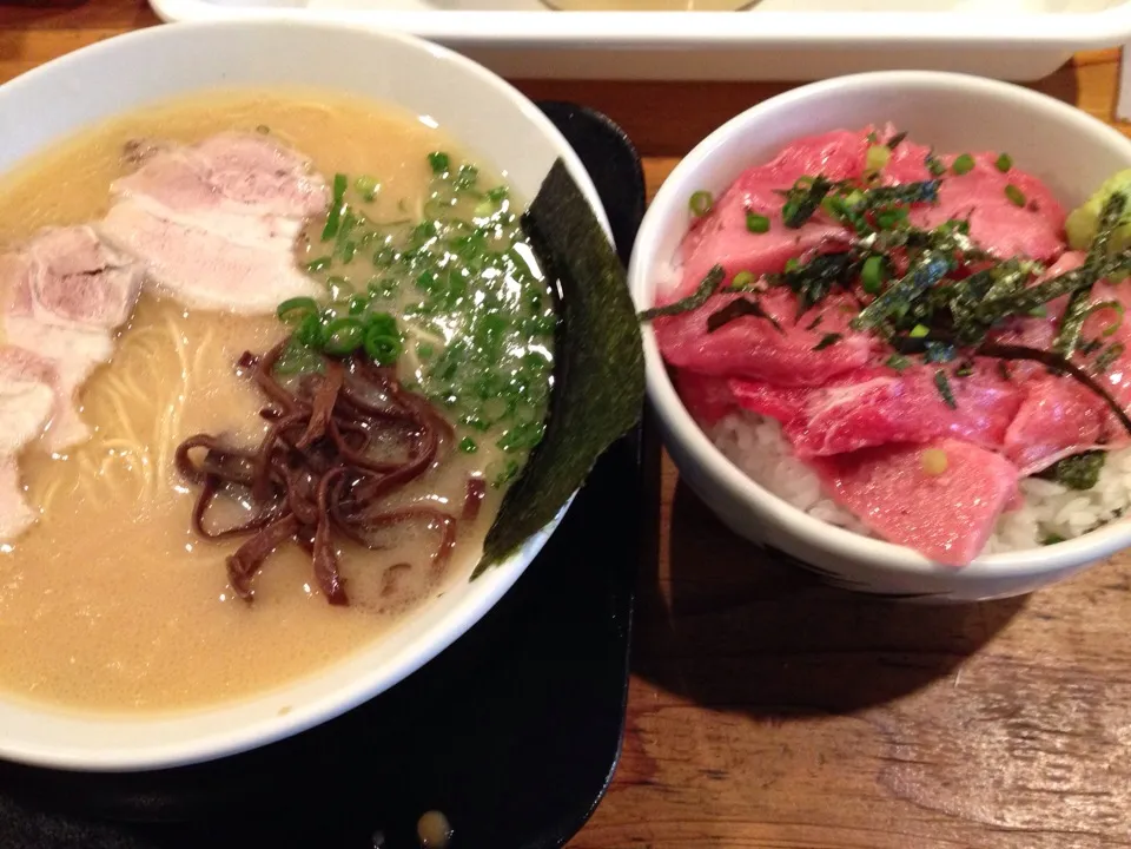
**Question:** What is the length of the chopped green onion located at (335,208) at its widest or tallest, whichever is longer?
**Answer:** 19 mm

**Question:** What's the span of the tuna sashimi slice located at (886,409) along its longest direction?
**Answer:** 62 mm

**Question:** whats closer to the camera the chopped green onion located at (335,208) or the tuna sashimi slice located at (886,409)
**Answer:** the tuna sashimi slice

**Question:** In the real world, how wide is the chopped green onion located at (335,208)?
**Answer:** 3 mm

**Question:** Please tell me the depth of the sliced pork located at (218,221) as seen from the camera.
**Answer:** 352 mm

